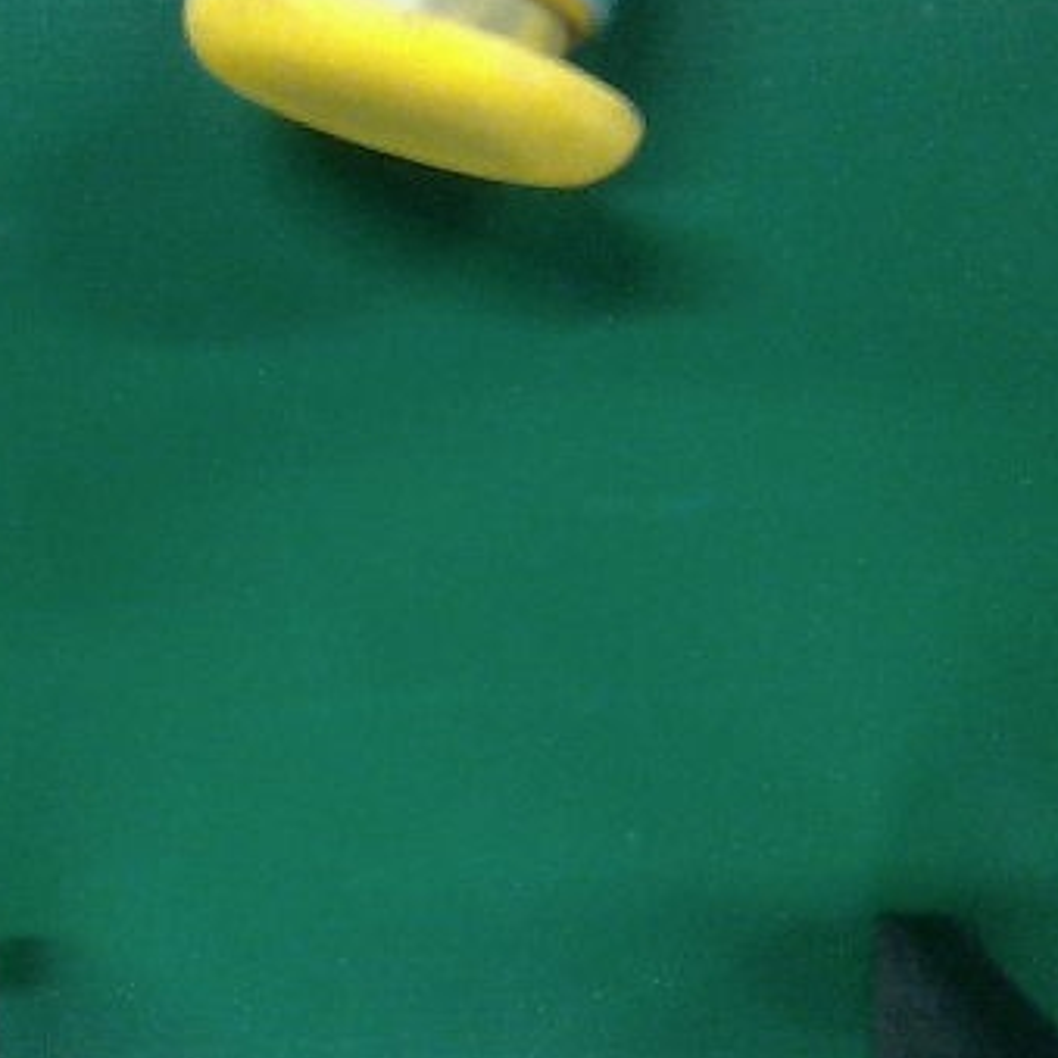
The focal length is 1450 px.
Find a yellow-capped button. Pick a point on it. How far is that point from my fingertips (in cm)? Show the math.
Where the fingertips would meet: at (422, 956), depth: about 16.0 cm
Yellow-capped button: at (422, 88), depth: about 11.9 cm
Forward = object depth - fingertip depth = 11.9 - 16.0 = -4.1 cm
Right of the fingertips: about -0.3 cm
Down from the fingertips: about -8.6 cm
Distance = sqrt(forward^2 + right^2 + down^2) = sqrt((-4.1)^2 + (-0.3)^2 + (-8.6)^2) = 9.5 cm
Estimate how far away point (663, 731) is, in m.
0.145
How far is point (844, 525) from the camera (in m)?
0.140
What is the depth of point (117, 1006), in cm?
15.4
